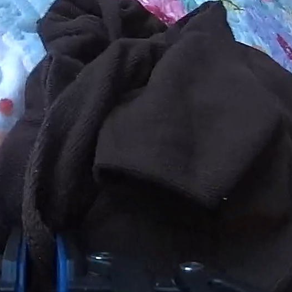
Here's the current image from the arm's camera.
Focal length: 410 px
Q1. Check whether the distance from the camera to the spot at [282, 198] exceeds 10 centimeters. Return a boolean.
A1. true

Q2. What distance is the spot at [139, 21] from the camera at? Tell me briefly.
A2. About 25.8 centimeters.

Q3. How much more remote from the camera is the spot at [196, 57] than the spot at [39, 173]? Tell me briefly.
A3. 6.9 centimeters.

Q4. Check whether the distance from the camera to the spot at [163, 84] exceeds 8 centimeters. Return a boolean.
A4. true

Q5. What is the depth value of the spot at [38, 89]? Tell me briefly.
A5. Roughly 20.4 centimeters from the viewpoint.

